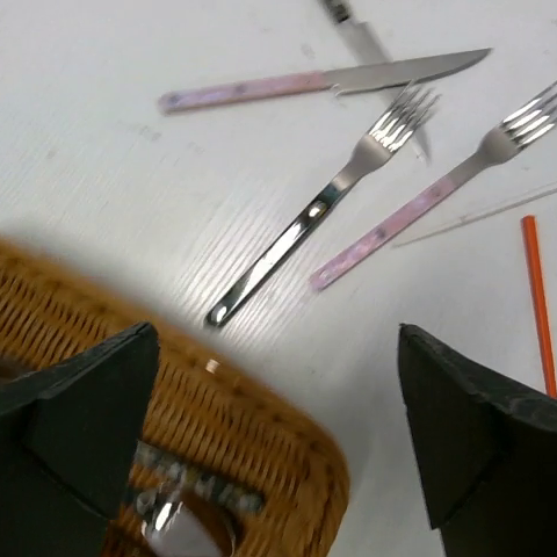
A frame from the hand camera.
What's the sideways correction so the jaws line up with the brown wicker tray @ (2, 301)? In cm, please.
Probably 18.4 cm left.

Does the red chopstick @ (528, 223) appear on the right-hand side relative to the gripper? (yes/no)
yes

